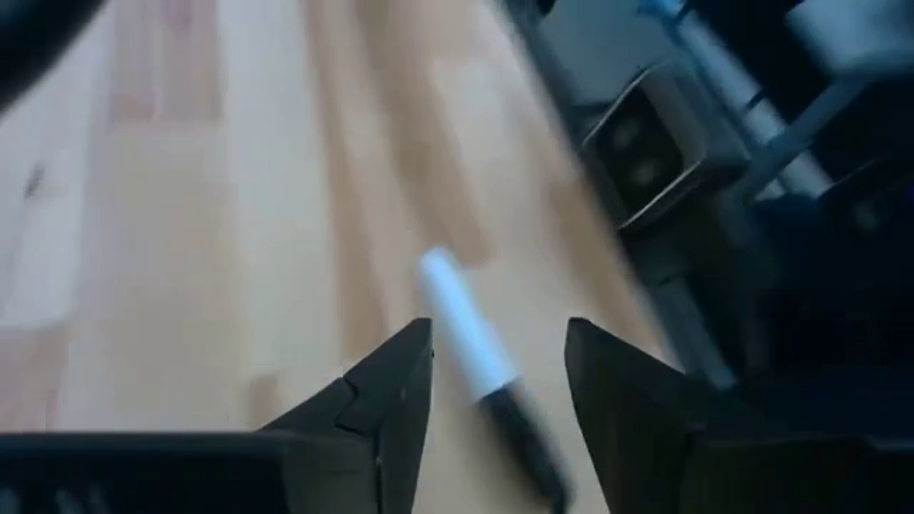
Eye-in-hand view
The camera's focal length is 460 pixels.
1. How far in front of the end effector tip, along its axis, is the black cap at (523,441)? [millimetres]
16
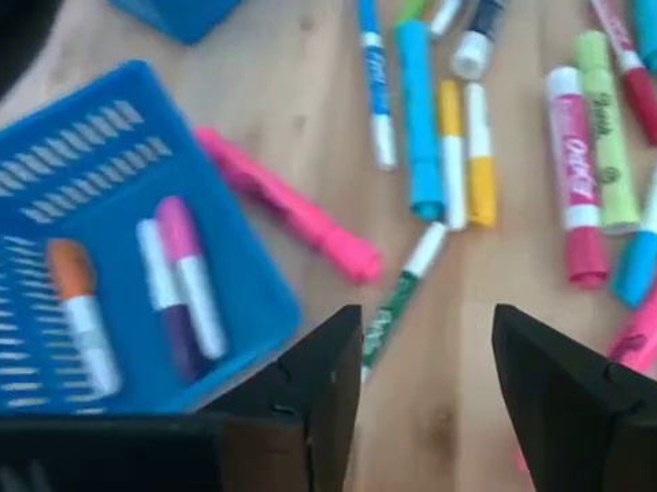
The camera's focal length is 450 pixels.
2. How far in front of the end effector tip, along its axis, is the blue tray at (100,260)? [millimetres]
116
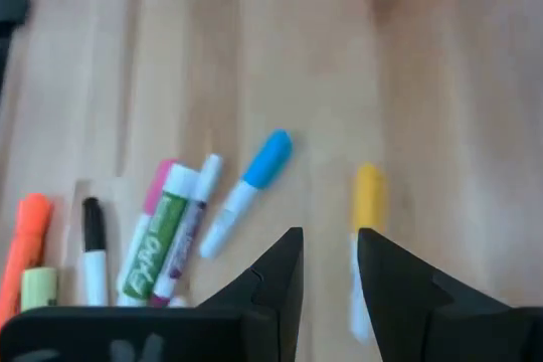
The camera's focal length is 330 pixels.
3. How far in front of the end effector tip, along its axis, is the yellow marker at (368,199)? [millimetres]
58
